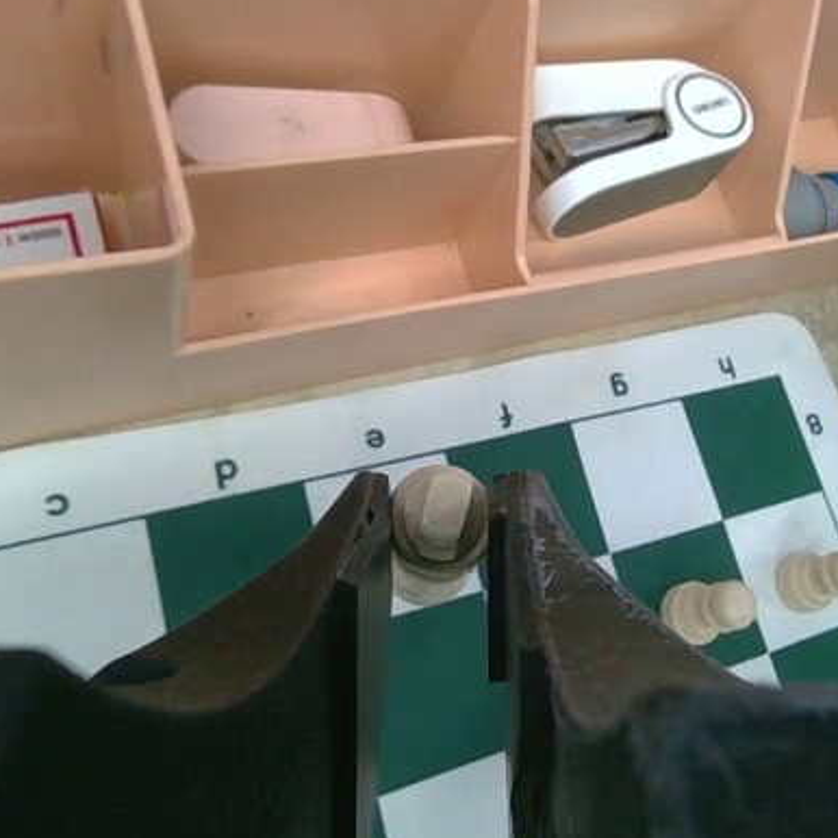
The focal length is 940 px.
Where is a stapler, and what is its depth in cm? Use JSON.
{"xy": [643, 122], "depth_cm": 24.4}
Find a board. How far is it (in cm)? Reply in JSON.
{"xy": [61, 546], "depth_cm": 20.4}
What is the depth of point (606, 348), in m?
0.27
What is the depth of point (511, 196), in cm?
21.7
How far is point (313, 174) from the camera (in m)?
0.20
